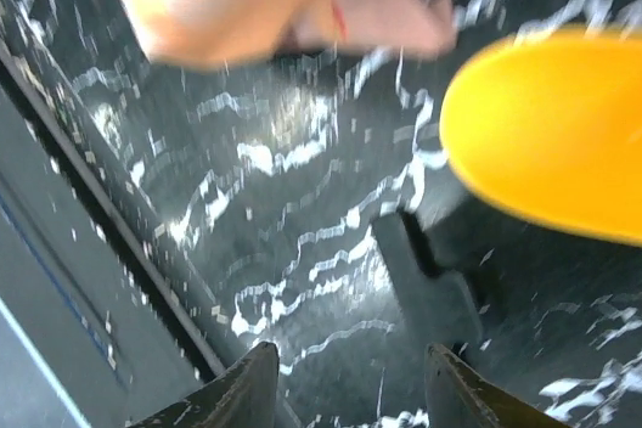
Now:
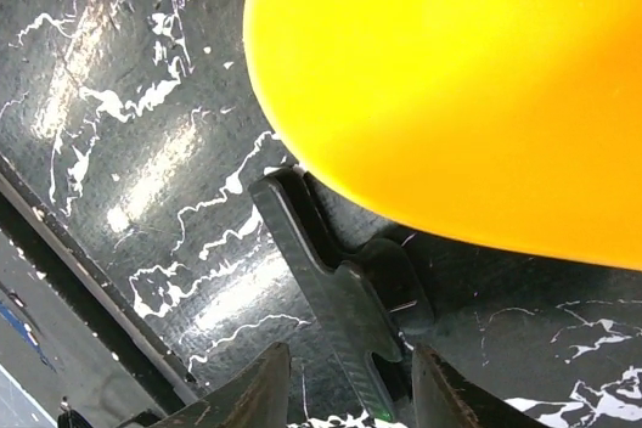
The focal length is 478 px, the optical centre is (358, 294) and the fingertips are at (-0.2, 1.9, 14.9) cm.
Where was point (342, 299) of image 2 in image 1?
[433, 304]
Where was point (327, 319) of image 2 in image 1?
[416, 322]
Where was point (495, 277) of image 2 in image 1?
[550, 282]
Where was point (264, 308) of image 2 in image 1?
[358, 315]
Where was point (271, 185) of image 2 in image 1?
[394, 216]
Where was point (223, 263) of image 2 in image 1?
[329, 278]
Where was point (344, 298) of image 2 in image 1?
[435, 303]
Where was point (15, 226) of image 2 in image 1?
[128, 258]
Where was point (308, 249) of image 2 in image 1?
[415, 262]
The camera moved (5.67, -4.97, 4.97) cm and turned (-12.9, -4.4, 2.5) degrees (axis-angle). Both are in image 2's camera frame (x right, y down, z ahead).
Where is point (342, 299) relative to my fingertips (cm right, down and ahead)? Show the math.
In image 1: (433, 304)
Lens distortion: small
With the camera's turn undone = (433, 304) rotated by (12.9, 4.4, -2.5) degrees = (471, 190)
Disparity in x = 471 - 342 = 129 px
Pixels from centre = 471 - 358 = 113 px
Depth = (focal length · move right - pixels from centre · move ahead) / disparity = (478 · 5.67 - 113 · 4.97) / 129 = (2710.26 - 561.61) / 129 = 2148.65 / 129 = 16.7 cm
Right of the camera = (x - centre x) · depth / focal length = (342 - 358) · 16.7 / 478 = -0.6 cm
Down from the camera = (y - centre y) · depth / focal length = (299 - 294) · 16.7 / 478 = 0.2 cm
Offset = (right, down, depth) - fingertips = (-0.6, 0.2, 16.7) - (-0.2, 1.9, 14.9) = (-0.4, -1.7, 1.8) cm
Would closing now pinch that exact spot? no
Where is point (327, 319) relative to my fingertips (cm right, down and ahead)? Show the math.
In image 1: (416, 322)
Lens distortion: small
With the camera's turn undone = (416, 322) rotated by (12.9, 4.4, -2.5) degrees = (454, 210)
Disparity in x = 454 - 327 = 127 px
Pixels from centre = 454 - 358 = 96 px
Depth = (focal length · move right - pixels from centre · move ahead) / disparity = (478 · 5.67 - 96 · 4.97) / 127 = (2710.26 - 477.12) / 127 = 2233.14 / 127 = 17.6 cm
Right of the camera = (x - centre x) · depth / focal length = (327 - 358) · 17.6 / 478 = -1.1 cm
Down from the camera = (y - centre y) · depth / focal length = (319 - 294) · 17.6 / 478 = 0.9 cm
Offset = (right, down, depth) - fingertips = (-1.1, 0.9, 17.6) - (-0.2, 1.9, 14.9) = (-0.9, -1.0, 2.7) cm
Would closing now pinch that exact spot? no
